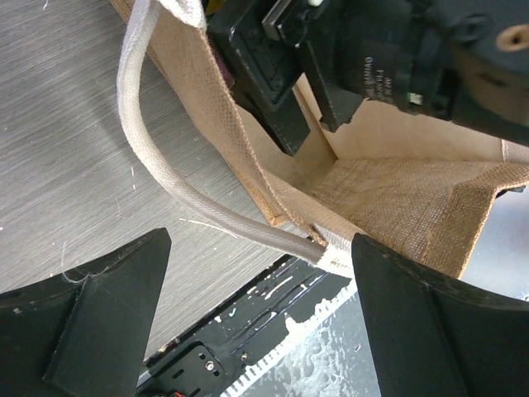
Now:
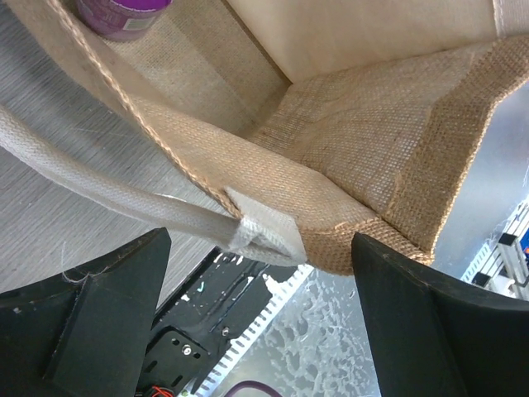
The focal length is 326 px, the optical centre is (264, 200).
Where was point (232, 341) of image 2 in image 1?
[247, 367]
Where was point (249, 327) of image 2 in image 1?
[263, 358]
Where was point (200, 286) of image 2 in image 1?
[232, 312]
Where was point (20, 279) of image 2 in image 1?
hidden
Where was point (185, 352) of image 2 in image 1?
[208, 368]
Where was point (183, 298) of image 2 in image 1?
[215, 318]
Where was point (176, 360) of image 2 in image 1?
[199, 373]
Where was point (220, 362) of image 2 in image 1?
[232, 385]
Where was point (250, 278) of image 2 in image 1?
[274, 313]
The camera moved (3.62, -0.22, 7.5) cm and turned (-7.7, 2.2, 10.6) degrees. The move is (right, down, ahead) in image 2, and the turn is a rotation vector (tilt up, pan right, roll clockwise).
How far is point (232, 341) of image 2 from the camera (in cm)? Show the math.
Same point in image 1: (247, 367)
Lens distortion: small
With the camera's turn undone = (247, 367) rotated by (7.7, -2.2, -10.6) degrees = (261, 317)
Disparity in x = 261 - 232 = 29 px
Pixels from centre = 261 - 264 = -3 px
Depth = (focal length * move right - pixels from centre * move ahead) / disparity = (326 * 3.62 - (-3) * 7.5) / 29 = (1180.12 - (-22.5)) / 29 = 1202.62 / 29 = 41.5 cm
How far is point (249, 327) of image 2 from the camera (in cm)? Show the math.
Same point in image 1: (263, 358)
Lens distortion: small
With the camera's turn undone = (263, 358) rotated by (7.7, -2.2, -10.6) degrees = (275, 306)
Disparity in x = 275 - 249 = 26 px
Pixels from centre = 275 - 264 = 11 px
Depth = (focal length * move right - pixels from centre * move ahead) / disparity = (326 * 3.62 - 11 * 7.5) / 26 = (1180.12 - 82.5) / 26 = 1097.62 / 26 = 42.2 cm
